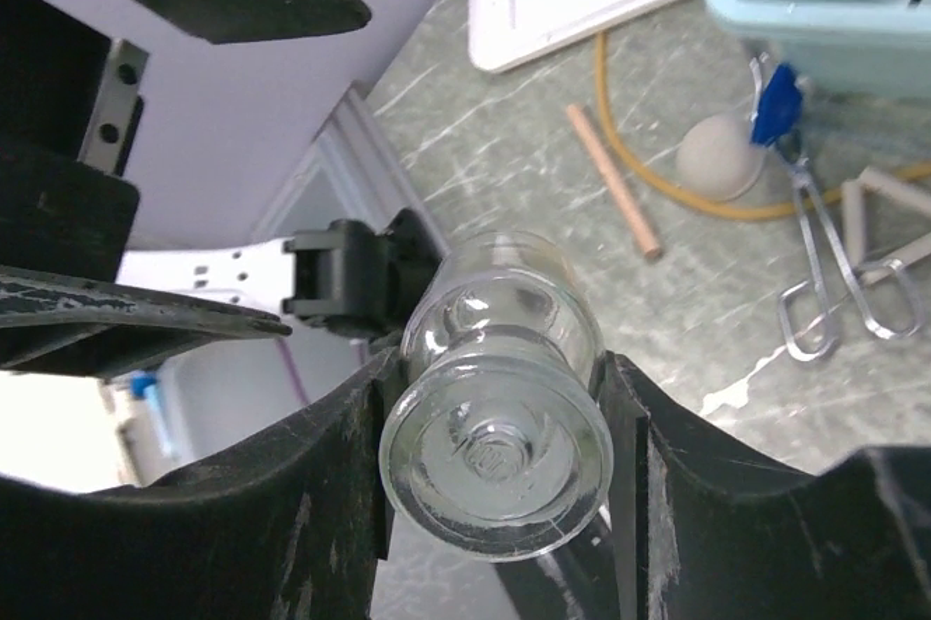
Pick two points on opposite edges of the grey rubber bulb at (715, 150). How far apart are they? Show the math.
Actual size ~ 6.1 cm
Edge pixels: (704, 119), (734, 199)
Apparent size = sqrt((734 - 704)**2 + (199 - 119)**2) = 85 px
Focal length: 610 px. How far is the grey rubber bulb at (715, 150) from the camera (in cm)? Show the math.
Distance = focal length * actual size / apparent size = 610 * 6.1 / 85 = 43.8 cm
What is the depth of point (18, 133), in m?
0.170
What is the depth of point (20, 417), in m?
2.349
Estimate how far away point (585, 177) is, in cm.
50.3
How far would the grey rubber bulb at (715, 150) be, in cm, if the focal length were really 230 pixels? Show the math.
Distance = focal length * actual size / apparent size = 230 * 6.1 / 85 = 16.5 cm
